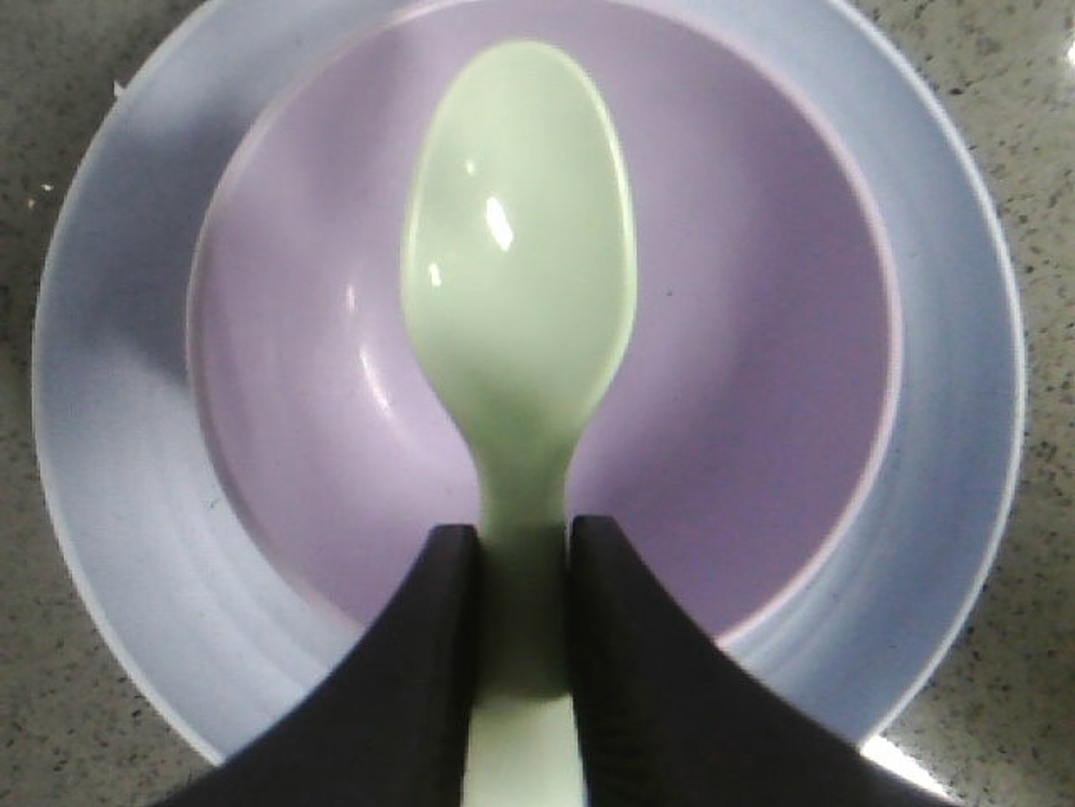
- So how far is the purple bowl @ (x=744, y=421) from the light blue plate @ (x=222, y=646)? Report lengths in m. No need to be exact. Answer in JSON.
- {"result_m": 0.13}
